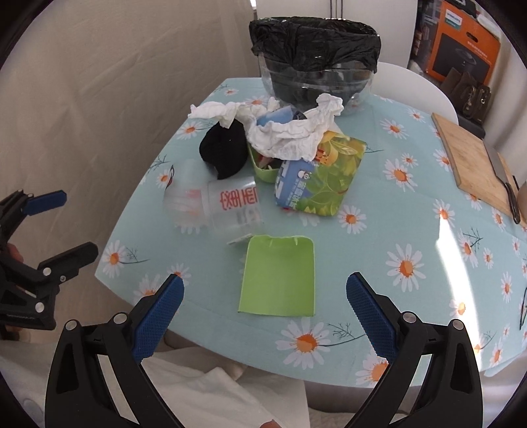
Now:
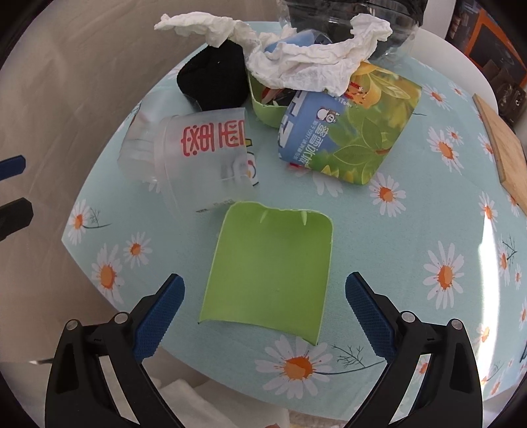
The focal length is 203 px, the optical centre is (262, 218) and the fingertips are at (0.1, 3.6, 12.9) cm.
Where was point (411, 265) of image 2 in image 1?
[375, 263]
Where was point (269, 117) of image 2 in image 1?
[266, 176]
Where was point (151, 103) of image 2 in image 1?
[182, 168]
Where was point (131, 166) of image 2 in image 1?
[173, 215]
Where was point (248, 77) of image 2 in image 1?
[248, 146]
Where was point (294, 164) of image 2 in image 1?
[286, 208]
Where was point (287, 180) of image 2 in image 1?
[282, 218]
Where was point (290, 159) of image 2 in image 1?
[283, 205]
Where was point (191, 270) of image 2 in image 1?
[223, 285]
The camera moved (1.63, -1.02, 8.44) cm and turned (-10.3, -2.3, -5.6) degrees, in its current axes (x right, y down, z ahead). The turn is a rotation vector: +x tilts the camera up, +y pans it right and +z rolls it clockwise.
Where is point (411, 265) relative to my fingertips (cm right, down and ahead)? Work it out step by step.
In image 1: (375, 263)
Lens distortion: too large to triangulate
Estimated depth ≈ 13.5 cm
Right of the camera ≈ 12.6 cm
Down from the camera ≈ 4.0 cm
Offset = (right, down, depth) - fingertips = (12.6, 4.0, 13.5) - (0.1, 3.6, 12.9) = (12.5, 0.4, 0.6) cm
Would the fingertips close on that exact spot? no
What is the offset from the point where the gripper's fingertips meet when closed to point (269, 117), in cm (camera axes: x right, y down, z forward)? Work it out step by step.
In image 1: (266, 176)
Lens distortion: too large to triangulate
Estimated depth ≈ 16.0 cm
Right of the camera ≈ 0.6 cm
Down from the camera ≈ -8.8 cm
Offset = (right, down, depth) - fingertips = (0.6, -8.8, 16.0) - (0.1, 3.6, 12.9) = (0.5, -12.4, 3.1) cm
Would the fingertips close on that exact spot? no
